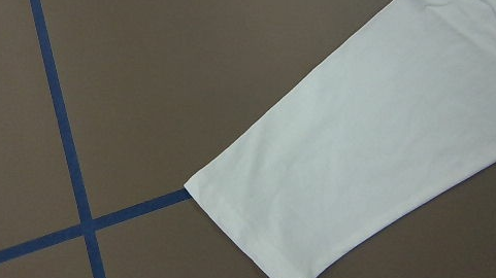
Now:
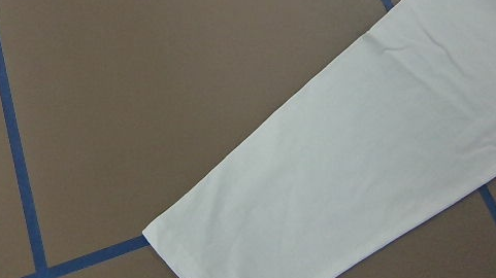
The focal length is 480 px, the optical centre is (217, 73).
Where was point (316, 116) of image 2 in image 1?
[356, 73]
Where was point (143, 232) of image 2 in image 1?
[185, 185]
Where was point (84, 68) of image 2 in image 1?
[122, 27]
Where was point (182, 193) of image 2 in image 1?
[222, 147]
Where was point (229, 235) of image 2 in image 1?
[270, 188]
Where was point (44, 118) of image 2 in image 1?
[85, 76]
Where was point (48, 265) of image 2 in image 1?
[93, 216]
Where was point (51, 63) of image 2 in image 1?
[90, 22]
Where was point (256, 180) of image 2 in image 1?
[296, 135]
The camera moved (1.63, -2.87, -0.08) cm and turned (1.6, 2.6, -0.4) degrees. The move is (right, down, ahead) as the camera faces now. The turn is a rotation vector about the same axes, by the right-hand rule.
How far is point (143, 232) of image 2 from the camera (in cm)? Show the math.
Same point in image 1: (185, 185)
Lens distortion: small
Corrected for the turn = (185, 185) rotated by (-1.6, -2.6, 0.4) degrees = (162, 199)
Disparity in y = 199 − 232 = -33 px
Pixels from centre = 199 − 73 = 126 px
Depth = (focal length × move down − pixels from centre × move ahead) ÷ disparity = (480 × (-2.87) − 126 × (-0.08)) ÷ (-33) = (-1377.6 − (-10.08)) ÷ (-33) = -1367.52 ÷ (-33) = 41.4 cm
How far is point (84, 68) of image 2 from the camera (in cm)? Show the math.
Same point in image 1: (122, 27)
Lens distortion: small
Corrected for the turn = (122, 27) rotated by (-1.6, -2.6, 0.4) degrees = (100, 39)
Disparity in y = 39 − 68 = -29 px
Pixels from centre = 39 − 73 = -34 px
Depth = (focal length × move down − pixels from centre × move ahead) ÷ disparity = (480 × (-2.87) − (-34) × (-0.08)) ÷ (-29) = (-1377.6 − 2.72) ÷ (-29) = -1380.32 ÷ (-29) = 47.6 cm
